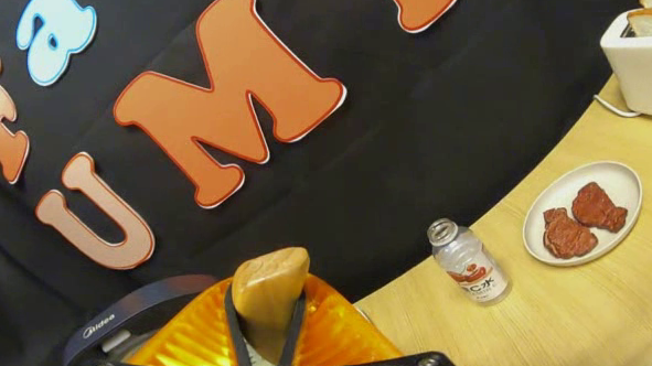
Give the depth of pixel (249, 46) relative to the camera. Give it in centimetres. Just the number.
56.0
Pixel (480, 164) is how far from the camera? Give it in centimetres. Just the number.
67.9
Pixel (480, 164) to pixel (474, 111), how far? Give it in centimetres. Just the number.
12.2
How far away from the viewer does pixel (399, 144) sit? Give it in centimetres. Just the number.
65.3
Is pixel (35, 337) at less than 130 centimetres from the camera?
Yes.
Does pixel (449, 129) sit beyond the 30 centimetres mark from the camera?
Yes.
